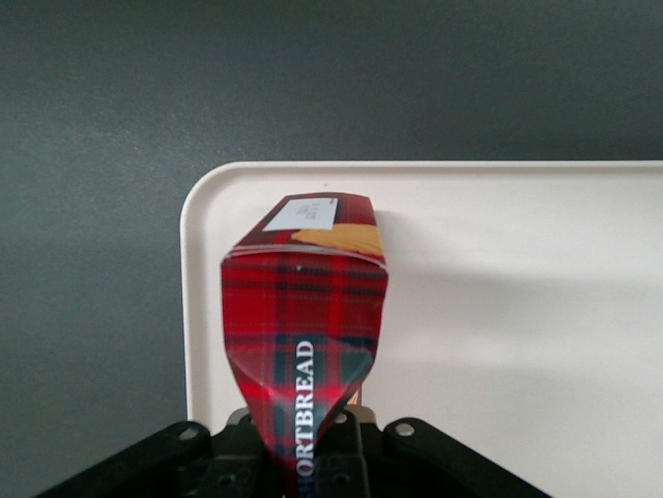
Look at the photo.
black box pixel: Not in frame.
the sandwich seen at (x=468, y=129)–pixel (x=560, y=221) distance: Not in frame.
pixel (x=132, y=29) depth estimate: 21.5 centimetres.
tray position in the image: (x=518, y=311)
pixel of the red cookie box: (x=306, y=311)
